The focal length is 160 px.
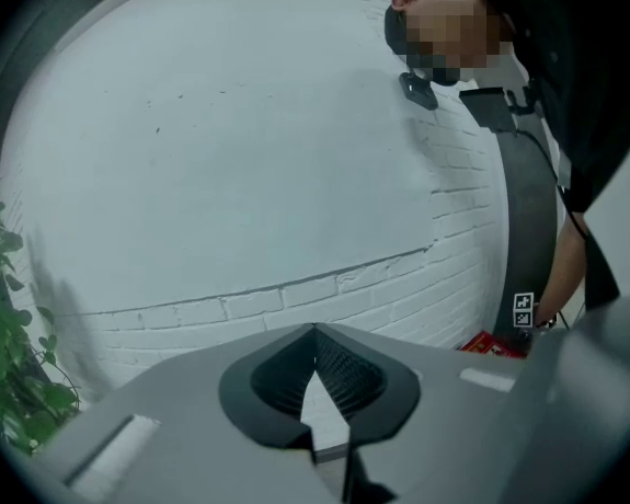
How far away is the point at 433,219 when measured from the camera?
0.36 meters

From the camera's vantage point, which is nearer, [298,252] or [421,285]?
[298,252]

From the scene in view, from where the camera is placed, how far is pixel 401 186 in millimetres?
329

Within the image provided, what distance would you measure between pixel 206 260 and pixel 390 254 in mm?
383

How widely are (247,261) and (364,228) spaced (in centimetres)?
24.0

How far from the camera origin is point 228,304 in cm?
30.9

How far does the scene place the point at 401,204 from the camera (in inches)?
13.23

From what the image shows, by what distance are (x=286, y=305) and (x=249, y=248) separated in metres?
0.14

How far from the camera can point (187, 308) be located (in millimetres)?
295

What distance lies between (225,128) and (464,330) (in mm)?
967

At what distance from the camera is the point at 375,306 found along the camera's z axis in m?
0.37

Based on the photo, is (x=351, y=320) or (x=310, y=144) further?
(x=351, y=320)

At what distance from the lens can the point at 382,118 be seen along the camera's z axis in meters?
0.30

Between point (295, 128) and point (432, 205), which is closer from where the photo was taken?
point (295, 128)

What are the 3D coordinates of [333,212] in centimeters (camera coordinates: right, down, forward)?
(3.6, -7.7, 31.2)

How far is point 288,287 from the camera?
0.32m

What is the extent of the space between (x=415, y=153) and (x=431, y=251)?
251 millimetres

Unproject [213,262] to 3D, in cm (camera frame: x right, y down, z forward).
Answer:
(-19.3, 2.0, 28.8)

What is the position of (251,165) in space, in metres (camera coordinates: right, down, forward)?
(-0.116, -0.156, 0.270)

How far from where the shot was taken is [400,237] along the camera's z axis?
0.35 metres

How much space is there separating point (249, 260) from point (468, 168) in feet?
2.19
